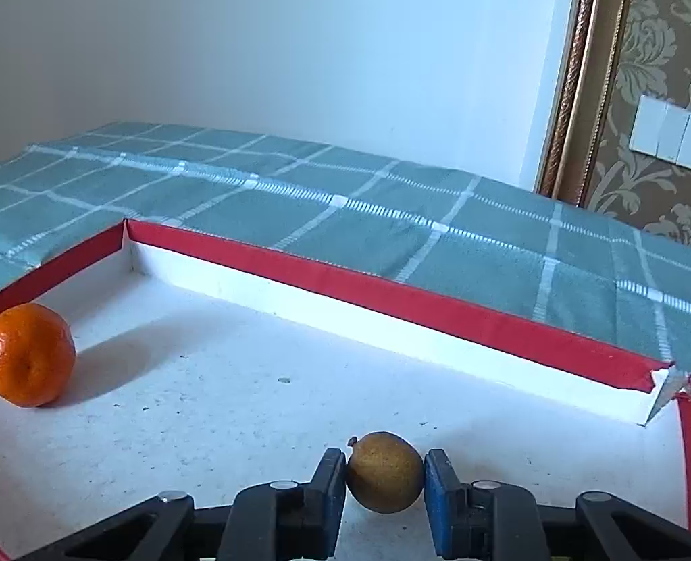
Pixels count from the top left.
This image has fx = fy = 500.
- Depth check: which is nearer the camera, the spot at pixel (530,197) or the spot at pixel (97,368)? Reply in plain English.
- The spot at pixel (97,368) is closer to the camera.
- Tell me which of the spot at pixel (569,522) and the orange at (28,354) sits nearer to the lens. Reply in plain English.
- It looks like the spot at pixel (569,522) is nearer.
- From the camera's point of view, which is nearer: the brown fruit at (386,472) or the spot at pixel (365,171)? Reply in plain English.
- Looks like the brown fruit at (386,472).
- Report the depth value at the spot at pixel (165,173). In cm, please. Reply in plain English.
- Somewhere near 47.8 centimeters.
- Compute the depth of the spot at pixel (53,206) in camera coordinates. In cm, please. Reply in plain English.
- Maybe 40.0 centimeters.
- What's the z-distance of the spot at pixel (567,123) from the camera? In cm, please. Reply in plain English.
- Around 65.7 centimeters.
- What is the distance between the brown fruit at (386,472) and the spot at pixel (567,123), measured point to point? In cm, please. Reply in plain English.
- Straight line: 67.6 centimeters.
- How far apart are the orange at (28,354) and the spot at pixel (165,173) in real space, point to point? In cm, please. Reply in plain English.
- Around 33.5 centimeters.
